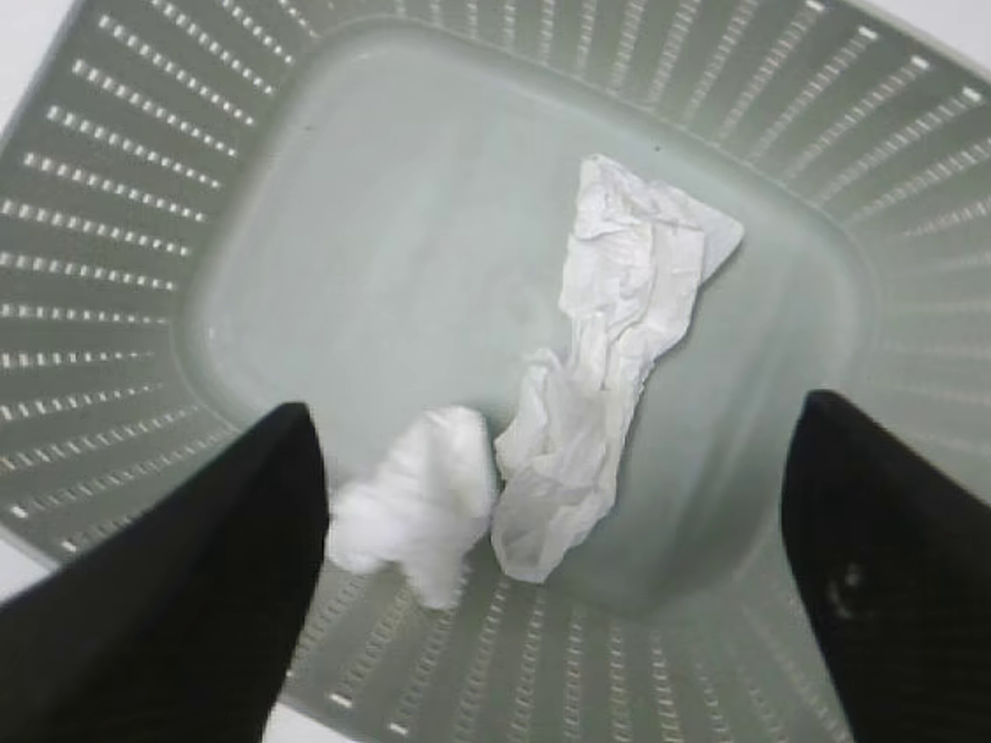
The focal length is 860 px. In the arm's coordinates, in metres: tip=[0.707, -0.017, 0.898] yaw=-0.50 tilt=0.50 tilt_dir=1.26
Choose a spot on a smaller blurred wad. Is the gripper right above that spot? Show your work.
Smaller blurred wad: pixel (414, 499)
Where the gripper would land: (593, 410)
Offset right in the image ~ -0.047 m
Offset up in the image ~ -0.022 m
Image right, in the arm's axes = (cos(yaw), sin(yaw)) = (cos(-0.50), sin(-0.50)) = (0.878, -0.479)
Image up, in the arm's axes = (-sin(yaw), cos(yaw)) = (0.479, 0.878)
Move = offset right * image right + offset up * image up = -0.047 * (0.878, -0.479) + (-0.022) * (0.479, 0.878) = (-0.052, 0.003) m
Target = tip + move = (0.707, -0.017) + (-0.052, 0.003) = (0.655, -0.014) m
Distance to move = sqrt((-0.052)**2 + 0.003**2) = 0.052 m
Lined up (within 0.02 m)? 0.052 >= 0.02, so no
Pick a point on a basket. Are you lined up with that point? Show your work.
Basket: pixel (916, 215)
Where the gripper would land: (593, 410)
Offset right in the image ~ 0.080 m
Offset up in the image ~ 0.048 m
Image right, in the arm's axes = (cos(yaw), sin(yaw)) = (cos(-0.50), sin(-0.50)) = (0.878, -0.479)
Image up, in the arm's axes = (-sin(yaw), cos(yaw)) = (0.479, 0.878)
Move = offset right * image right + offset up * image up = 0.080 * (0.878, -0.479) + 0.048 * (0.479, 0.878) = (0.093, 0.004) m
Target = tip + move = (0.707, -0.017) + (0.093, 0.004) = (0.800, -0.013) m
Distance to move = sqrt(0.093**2 + 0.004**2) = 0.093 m
Lined up (within 0.02 m)? 0.093 >= 0.02, so no
